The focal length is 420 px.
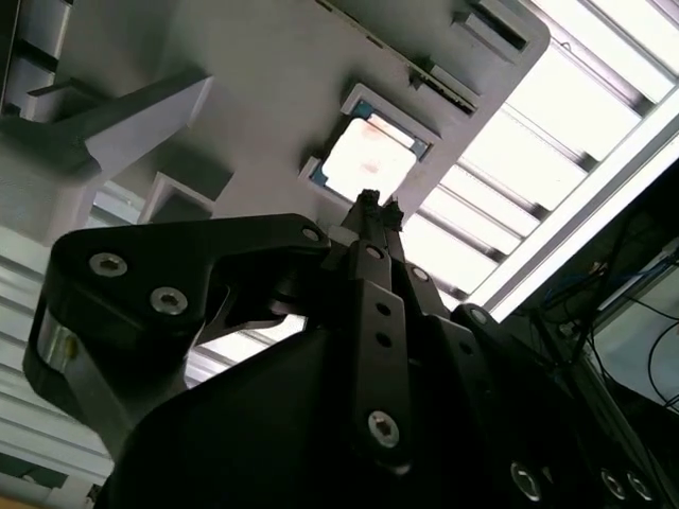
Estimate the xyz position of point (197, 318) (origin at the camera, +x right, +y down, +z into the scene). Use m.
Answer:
(-0.025, 0.012, 0.075)

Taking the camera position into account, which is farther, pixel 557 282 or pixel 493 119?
pixel 557 282

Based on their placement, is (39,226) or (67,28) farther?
(67,28)

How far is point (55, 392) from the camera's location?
83 millimetres

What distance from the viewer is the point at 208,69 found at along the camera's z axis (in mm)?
228

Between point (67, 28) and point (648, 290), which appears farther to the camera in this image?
point (648, 290)

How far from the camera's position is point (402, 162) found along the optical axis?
9.30 inches

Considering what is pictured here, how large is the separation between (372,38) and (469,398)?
7.30 inches

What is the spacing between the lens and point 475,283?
30.4 cm

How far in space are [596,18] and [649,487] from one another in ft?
0.741

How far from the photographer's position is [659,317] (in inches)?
46.28

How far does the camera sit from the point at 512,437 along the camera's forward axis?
0.073 meters

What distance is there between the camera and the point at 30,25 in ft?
0.741

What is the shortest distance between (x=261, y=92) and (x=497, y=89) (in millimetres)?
129

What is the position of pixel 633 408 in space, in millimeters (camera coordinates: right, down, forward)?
(1081, 570, 1517)

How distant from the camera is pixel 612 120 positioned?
0.241 m

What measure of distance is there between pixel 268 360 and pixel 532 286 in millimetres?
271

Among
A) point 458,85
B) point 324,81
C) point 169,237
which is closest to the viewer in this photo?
point 169,237

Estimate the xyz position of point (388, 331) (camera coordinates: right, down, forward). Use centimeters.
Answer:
(1.1, 1.6, 8.7)

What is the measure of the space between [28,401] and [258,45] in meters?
0.391

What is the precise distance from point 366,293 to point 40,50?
0.826ft

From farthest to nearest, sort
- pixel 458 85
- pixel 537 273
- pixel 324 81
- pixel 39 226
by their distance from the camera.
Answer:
pixel 537 273 > pixel 324 81 > pixel 458 85 > pixel 39 226

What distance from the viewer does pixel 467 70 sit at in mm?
223
